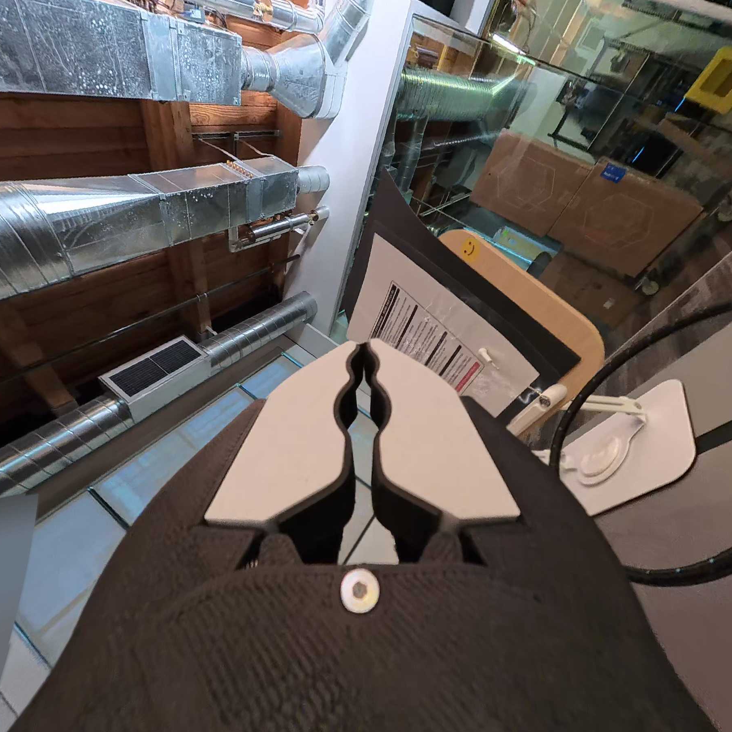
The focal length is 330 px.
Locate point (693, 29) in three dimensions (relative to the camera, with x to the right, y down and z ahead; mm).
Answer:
(4038, -4159, 4002)

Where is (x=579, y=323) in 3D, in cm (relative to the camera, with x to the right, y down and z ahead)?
(19.8, -4.0, 30.4)

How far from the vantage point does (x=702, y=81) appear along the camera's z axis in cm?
390.7

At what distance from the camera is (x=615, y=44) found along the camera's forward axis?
4376 mm

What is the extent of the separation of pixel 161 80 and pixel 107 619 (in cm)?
225.9

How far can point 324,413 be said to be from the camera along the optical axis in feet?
0.30

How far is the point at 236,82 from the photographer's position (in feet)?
6.01

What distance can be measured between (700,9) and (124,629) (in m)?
4.04

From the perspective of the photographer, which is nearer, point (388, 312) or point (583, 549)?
point (583, 549)

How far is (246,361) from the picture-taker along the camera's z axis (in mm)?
3852

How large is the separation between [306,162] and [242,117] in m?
0.59

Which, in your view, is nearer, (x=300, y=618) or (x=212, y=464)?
(x=300, y=618)

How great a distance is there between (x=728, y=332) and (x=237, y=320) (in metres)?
4.06

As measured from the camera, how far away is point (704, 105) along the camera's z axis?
13.576ft

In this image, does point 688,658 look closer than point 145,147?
Yes

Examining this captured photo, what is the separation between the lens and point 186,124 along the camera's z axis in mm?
2048

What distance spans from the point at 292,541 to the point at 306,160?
352.8cm

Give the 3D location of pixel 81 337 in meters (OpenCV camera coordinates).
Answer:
(-2.264, -0.233, 2.590)

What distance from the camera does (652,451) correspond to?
1.194 ft

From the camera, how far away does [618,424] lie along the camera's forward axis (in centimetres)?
44.9

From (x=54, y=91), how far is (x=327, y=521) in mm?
2064

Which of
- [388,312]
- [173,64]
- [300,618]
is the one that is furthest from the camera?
[173,64]

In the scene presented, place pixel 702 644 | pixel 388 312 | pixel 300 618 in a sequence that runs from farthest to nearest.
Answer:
pixel 388 312
pixel 702 644
pixel 300 618
